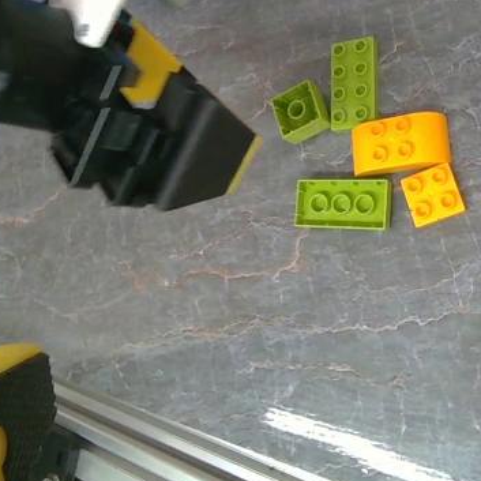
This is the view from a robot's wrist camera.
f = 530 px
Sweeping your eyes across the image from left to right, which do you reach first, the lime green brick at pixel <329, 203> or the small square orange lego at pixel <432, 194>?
the lime green brick
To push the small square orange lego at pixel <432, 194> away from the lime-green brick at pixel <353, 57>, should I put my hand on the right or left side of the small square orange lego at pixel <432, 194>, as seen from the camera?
left
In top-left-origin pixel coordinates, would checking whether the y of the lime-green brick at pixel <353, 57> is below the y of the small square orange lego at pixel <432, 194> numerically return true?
yes
